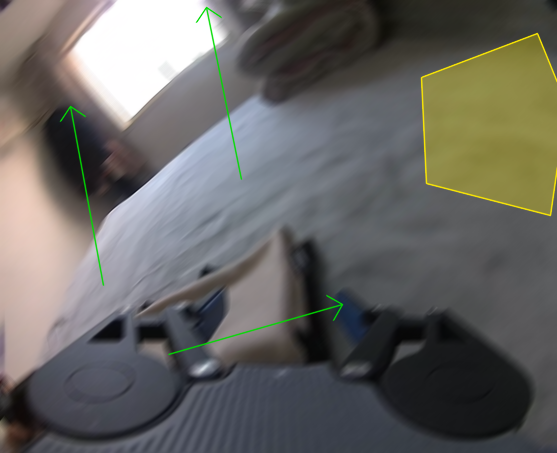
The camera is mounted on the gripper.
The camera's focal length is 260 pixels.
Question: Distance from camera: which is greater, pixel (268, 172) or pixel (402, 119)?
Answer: Pixel (268, 172)

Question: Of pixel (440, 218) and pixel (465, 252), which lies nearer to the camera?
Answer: Pixel (465, 252)

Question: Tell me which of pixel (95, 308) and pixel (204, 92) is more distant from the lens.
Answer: Pixel (204, 92)

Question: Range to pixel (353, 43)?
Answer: 627 millimetres

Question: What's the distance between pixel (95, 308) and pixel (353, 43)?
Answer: 1052 millimetres

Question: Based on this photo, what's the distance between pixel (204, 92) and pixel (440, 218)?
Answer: 2326 millimetres

